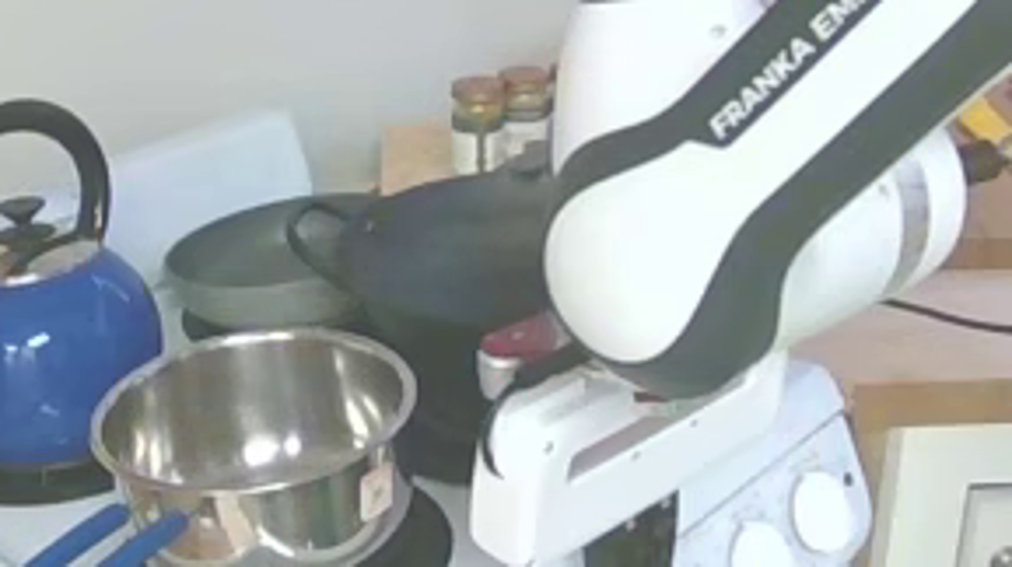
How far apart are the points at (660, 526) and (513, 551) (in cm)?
11.5
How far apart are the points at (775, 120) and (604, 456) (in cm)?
24.3
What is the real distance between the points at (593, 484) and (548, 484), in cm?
3.4
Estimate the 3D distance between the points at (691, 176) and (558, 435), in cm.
18.1
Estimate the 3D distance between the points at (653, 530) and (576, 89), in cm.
23.6
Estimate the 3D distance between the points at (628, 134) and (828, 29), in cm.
8.5
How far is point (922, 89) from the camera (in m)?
0.400
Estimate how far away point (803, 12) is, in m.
0.422
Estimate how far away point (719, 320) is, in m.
0.463
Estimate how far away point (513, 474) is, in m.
0.604
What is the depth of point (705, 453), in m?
0.684
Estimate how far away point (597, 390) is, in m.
0.622
